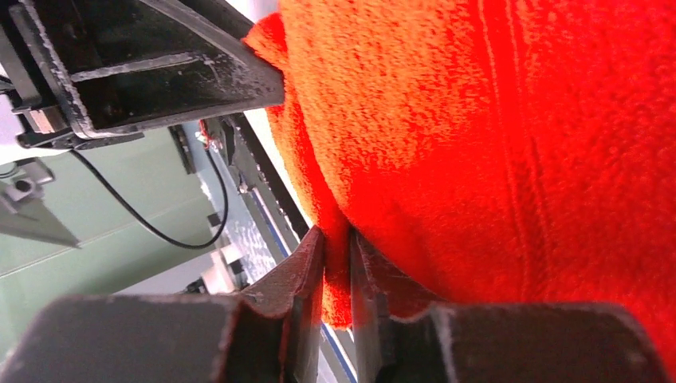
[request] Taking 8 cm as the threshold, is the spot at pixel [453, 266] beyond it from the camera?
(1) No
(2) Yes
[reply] 2
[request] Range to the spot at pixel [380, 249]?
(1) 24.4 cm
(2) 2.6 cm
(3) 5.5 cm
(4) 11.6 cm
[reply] 4
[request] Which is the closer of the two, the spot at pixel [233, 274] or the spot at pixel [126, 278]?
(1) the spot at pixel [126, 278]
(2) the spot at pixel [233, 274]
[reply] 2
